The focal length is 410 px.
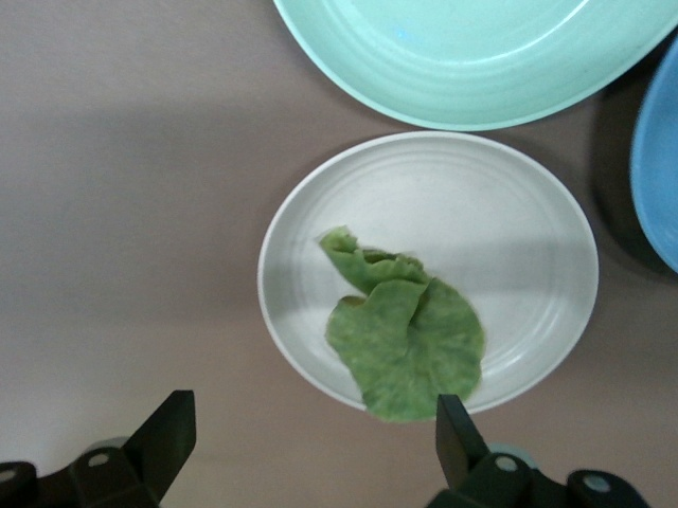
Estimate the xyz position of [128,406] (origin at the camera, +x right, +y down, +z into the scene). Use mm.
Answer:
(-188, 131, 359)

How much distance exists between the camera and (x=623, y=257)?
0.809ft

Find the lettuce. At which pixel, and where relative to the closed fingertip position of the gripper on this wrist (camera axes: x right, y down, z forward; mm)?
[408,337], offset (54, -11, 105)

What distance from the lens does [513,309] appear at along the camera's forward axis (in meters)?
0.262

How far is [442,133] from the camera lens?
202 mm

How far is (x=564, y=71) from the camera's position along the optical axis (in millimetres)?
191

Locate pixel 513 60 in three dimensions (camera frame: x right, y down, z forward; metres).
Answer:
(0.083, -0.096, 0.198)

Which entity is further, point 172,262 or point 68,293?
point 68,293

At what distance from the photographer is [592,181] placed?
0.749 ft

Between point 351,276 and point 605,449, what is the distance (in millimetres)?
251

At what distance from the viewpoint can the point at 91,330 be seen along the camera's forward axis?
323mm

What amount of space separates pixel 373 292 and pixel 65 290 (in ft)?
0.772

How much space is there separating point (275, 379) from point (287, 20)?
0.249 m

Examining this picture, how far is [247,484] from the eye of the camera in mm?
389

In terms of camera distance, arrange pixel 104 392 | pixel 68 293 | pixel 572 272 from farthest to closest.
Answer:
pixel 104 392 → pixel 68 293 → pixel 572 272

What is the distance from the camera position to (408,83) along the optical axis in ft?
0.660

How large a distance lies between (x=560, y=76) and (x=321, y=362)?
0.726ft

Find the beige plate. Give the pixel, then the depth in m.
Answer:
(509, 212), 0.232 m

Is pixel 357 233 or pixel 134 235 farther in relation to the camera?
pixel 134 235
